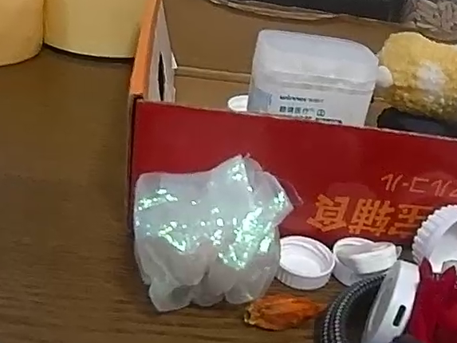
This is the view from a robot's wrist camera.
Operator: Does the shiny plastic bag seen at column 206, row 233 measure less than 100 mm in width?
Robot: yes
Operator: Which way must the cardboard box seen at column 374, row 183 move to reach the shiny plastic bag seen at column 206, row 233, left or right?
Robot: left
